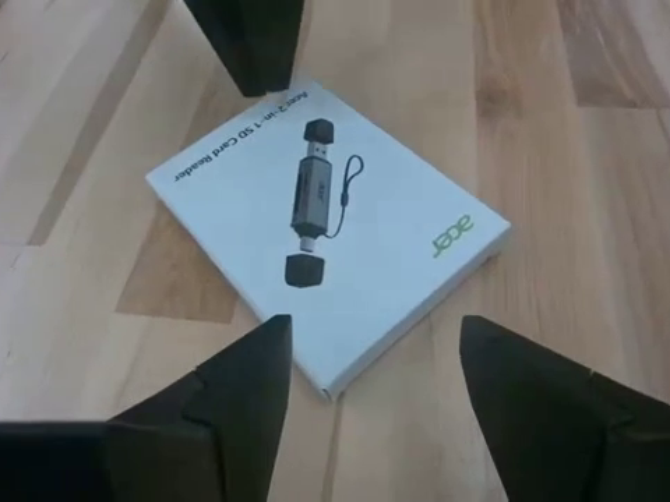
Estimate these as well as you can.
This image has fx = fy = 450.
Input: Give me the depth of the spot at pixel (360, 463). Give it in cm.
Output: roughly 13.3 cm
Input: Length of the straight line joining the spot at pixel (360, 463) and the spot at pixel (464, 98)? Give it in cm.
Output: roughly 16.1 cm
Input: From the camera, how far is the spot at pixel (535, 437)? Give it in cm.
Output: roughly 7.4 cm
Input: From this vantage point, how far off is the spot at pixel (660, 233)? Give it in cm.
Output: roughly 16.2 cm
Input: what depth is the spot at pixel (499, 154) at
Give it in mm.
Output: roughly 189 mm
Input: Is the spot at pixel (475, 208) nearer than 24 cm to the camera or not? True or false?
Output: true
